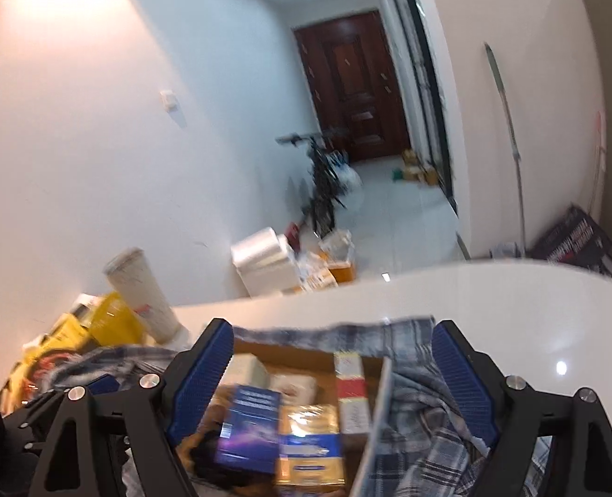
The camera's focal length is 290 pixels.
Prompt: hey which is further back, the spot at pixel [331, 273] or the spot at pixel [315, 7]
Response: The spot at pixel [315, 7]

Prompt: Checking: how far is the spot at pixel [295, 48] from my camera right now? A rough figure will do.
Response: About 10 feet

Prompt: Tell me the distance between the camera and the spot at pixel [363, 57]. A rough figure will do.
Response: About 10 feet

Prompt: What distance separates the spot at pixel [284, 30] from the camera? A rough figure will do.
Response: About 9 feet

Prompt: How far is the spot at pixel [376, 93] from where the picture was taken? A rough figure will do.
Response: About 11 feet

Prompt: distance the spot at pixel [284, 30] and the spot at pixel [331, 273]
A rough figure will do.
Response: About 10 feet

Prompt: Between the spot at pixel [363, 57] and the spot at pixel [480, 448], what's the distance? A rough figure will do.
Response: About 13 feet

